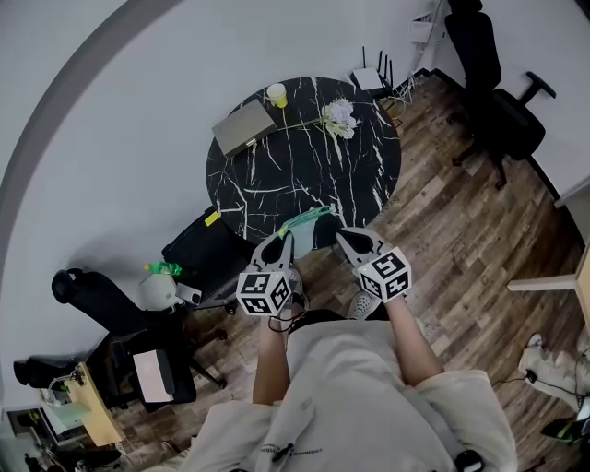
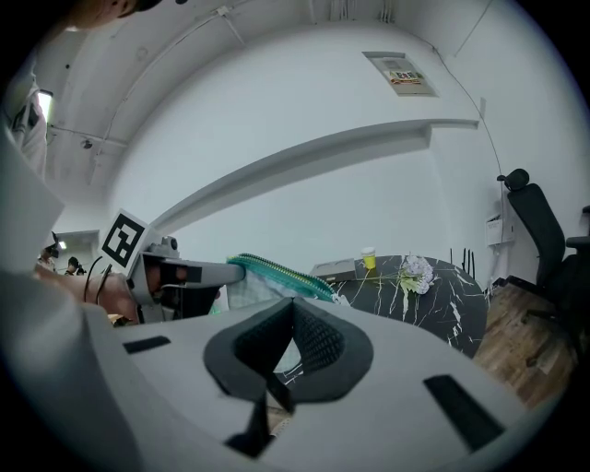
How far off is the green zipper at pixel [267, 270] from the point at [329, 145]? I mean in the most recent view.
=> ~89.4 centimetres
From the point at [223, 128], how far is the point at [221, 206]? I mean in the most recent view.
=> ~58.6 centimetres
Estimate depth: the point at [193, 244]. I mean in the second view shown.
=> ~109.3 centimetres
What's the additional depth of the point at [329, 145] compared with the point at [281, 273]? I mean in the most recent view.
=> ~61.2 centimetres
